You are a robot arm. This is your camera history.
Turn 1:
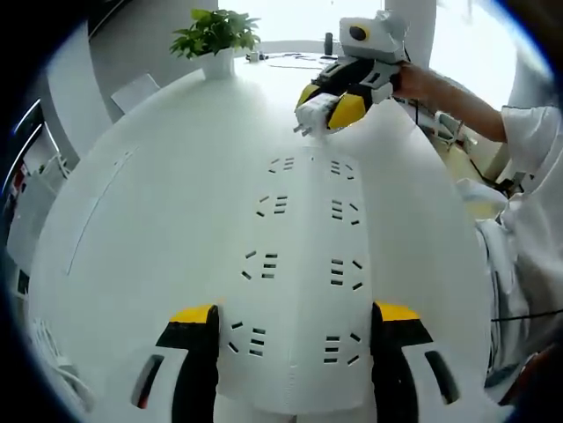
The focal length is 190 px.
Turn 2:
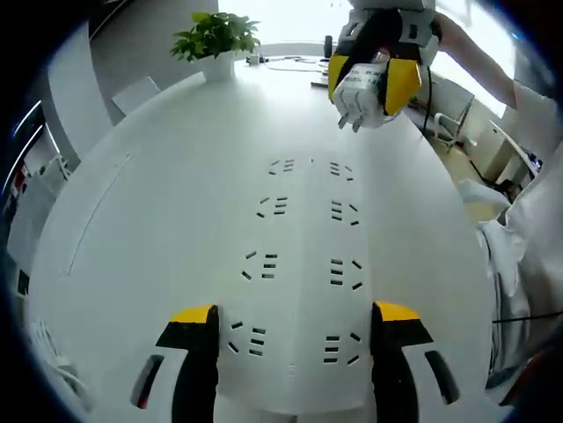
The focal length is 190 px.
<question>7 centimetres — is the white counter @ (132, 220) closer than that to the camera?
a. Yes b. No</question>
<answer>b</answer>
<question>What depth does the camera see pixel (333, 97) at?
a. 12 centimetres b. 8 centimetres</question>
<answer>a</answer>
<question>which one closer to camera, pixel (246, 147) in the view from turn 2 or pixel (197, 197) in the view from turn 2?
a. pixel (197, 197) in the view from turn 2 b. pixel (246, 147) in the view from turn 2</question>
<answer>a</answer>
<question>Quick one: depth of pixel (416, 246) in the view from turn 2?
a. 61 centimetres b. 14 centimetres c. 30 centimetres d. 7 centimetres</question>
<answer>b</answer>
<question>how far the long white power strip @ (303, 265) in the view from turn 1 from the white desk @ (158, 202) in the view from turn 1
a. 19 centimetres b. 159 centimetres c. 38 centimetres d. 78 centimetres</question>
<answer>a</answer>
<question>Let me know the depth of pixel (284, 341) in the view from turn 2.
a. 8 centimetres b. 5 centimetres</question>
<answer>a</answer>
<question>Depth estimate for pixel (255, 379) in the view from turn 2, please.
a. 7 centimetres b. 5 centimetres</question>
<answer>a</answer>
